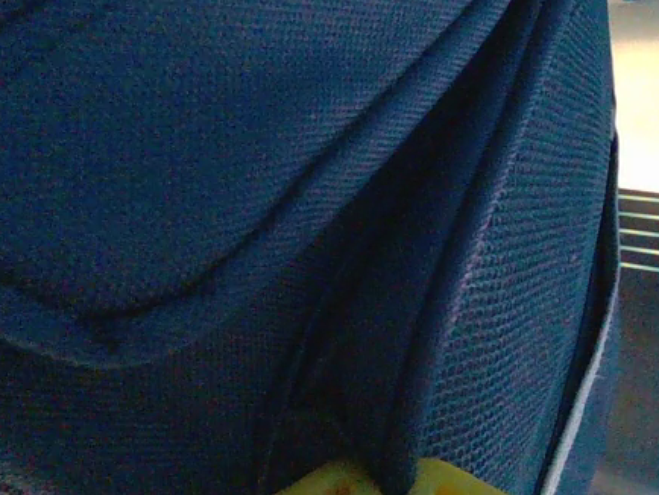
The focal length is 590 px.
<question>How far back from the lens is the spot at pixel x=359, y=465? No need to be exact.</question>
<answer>That's 3in.</answer>
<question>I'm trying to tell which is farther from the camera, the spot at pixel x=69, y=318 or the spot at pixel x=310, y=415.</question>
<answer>The spot at pixel x=310, y=415 is the farther one.</answer>
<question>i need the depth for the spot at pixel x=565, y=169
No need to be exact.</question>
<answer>I'd say 4in.</answer>
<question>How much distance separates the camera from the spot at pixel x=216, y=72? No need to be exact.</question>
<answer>Somewhere near 3in.</answer>
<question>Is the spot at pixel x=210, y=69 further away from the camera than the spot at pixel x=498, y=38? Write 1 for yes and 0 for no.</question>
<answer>0</answer>
